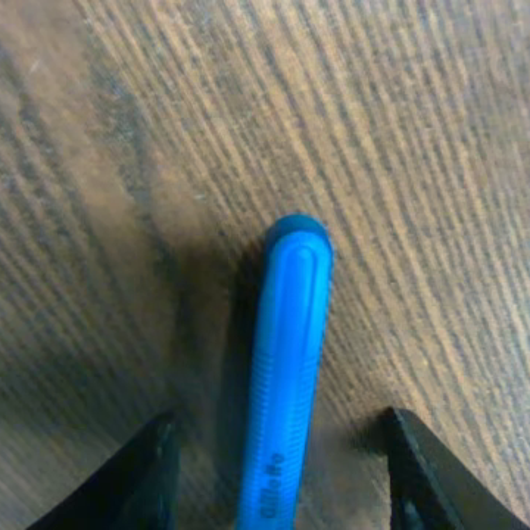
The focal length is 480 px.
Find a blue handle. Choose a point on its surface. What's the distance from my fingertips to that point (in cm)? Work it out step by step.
Where the fingertips would meet: pixel (269, 439), depth ~ 9.5 cm
Blue handle: pixel (296, 286), depth ~ 7.5 cm
Forward = object depth - fingertip depth = 7.5 - 9.5 = -2.0 cm
Right of the fingertips ~ 0.4 cm
Down from the fingertips ~ -3.1 cm
Straight-line distance = sqrt(forward**2 + right**2 + down**2) = sqrt((-2.0)**2 + 0.4**2 + (-3.1)**2) = 3.7 cm
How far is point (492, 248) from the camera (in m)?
0.080
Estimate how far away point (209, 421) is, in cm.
9.8
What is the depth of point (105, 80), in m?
0.070
